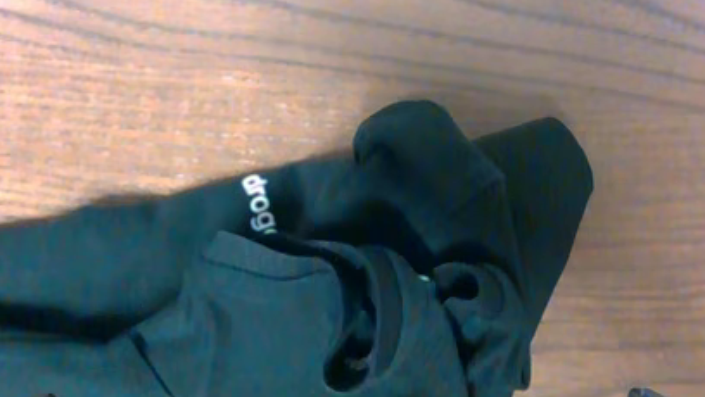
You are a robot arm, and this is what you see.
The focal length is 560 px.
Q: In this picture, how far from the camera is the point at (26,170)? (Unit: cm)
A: Approx. 29.2 cm
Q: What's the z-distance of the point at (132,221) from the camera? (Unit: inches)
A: Approx. 11.1 in
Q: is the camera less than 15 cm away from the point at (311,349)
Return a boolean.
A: False
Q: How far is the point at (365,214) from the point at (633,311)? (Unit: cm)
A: Approx. 14.5 cm
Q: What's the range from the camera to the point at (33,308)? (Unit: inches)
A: Approx. 10.8 in
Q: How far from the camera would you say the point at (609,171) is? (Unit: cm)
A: Approx. 29.9 cm
